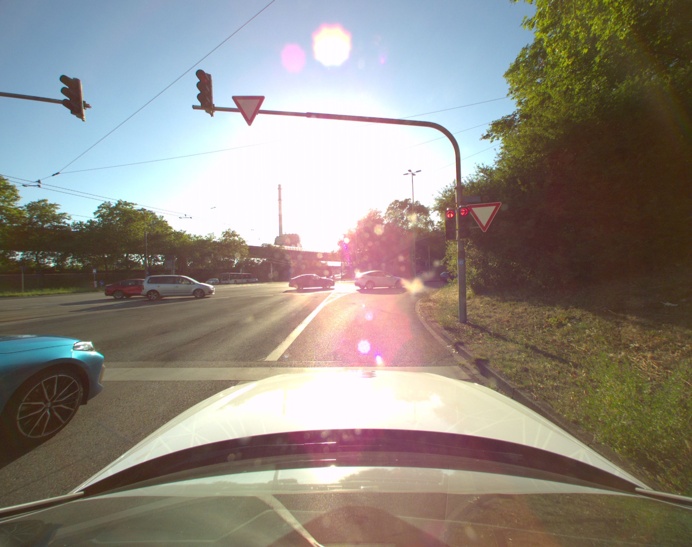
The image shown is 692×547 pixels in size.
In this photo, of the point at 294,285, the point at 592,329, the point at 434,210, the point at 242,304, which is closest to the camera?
the point at 592,329

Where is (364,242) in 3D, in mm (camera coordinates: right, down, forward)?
(4168, -8717, 77418)

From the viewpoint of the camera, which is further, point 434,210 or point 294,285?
point 294,285

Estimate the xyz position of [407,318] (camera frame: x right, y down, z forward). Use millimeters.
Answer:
(1882, 1507, 8552)

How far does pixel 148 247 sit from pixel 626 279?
70767 mm

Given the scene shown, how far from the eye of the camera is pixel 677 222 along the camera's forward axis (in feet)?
19.2

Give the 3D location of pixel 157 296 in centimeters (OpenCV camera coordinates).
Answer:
(-1294, 159, 1732)

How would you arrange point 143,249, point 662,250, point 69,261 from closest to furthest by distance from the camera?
point 662,250 < point 143,249 < point 69,261

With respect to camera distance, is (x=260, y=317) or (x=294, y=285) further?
(x=294, y=285)

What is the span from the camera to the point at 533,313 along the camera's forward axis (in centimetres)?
635

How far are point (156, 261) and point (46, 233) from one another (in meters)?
18.0

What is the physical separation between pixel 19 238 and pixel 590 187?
3084 inches

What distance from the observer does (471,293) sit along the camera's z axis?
34.9 feet

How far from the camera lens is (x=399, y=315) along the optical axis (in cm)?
904

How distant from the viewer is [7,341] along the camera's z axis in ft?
7.39

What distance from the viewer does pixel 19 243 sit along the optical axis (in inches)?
2014

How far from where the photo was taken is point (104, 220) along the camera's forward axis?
5285 cm

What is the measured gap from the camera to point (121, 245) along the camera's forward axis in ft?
175

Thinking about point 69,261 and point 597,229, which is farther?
point 69,261

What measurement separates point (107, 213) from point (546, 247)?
74683mm

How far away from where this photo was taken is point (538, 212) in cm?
725

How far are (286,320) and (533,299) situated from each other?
24.2 feet

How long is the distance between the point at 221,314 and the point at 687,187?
14.0 metres
